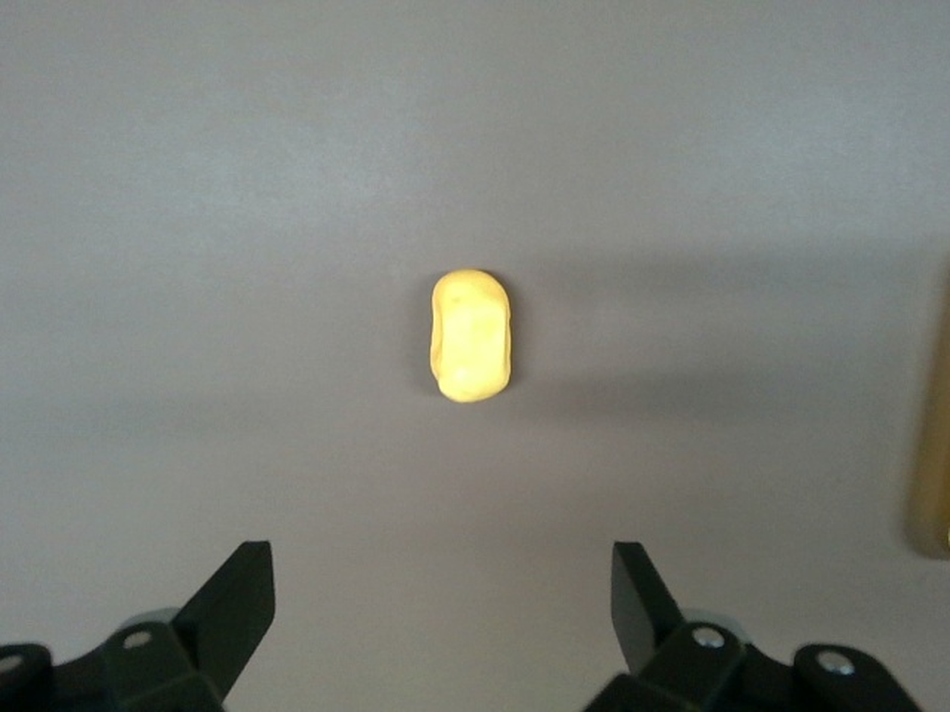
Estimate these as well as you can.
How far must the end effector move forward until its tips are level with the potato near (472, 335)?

about 20.8 centimeters

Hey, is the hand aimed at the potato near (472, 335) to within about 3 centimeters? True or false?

false

